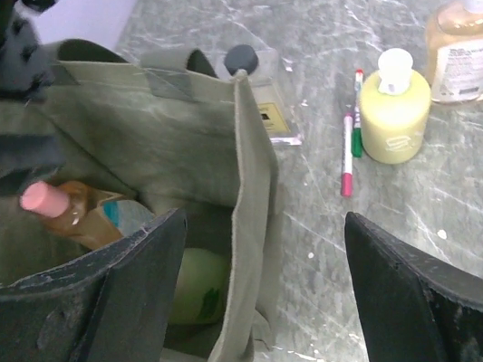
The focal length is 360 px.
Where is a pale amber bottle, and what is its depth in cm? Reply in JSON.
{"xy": [473, 35], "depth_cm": 35.4}
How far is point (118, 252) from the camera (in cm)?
9.7
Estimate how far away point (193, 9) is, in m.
0.696
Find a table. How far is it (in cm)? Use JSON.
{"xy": [432, 225], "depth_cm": 42.6}
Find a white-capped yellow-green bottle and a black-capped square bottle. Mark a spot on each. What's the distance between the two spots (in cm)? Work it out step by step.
White-capped yellow-green bottle: at (393, 112), depth ≈ 36.8 cm
Black-capped square bottle: at (261, 90), depth ≈ 39.6 cm
Gap in the image plane ≈ 14.1 cm
Depth gap = 39.6 - 36.8 = 2.8 cm
Straight-line distance = √(gap in the image plane² + depth gap²) = √(14.1² + 2.8²) = 14.4 cm
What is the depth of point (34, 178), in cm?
21.2
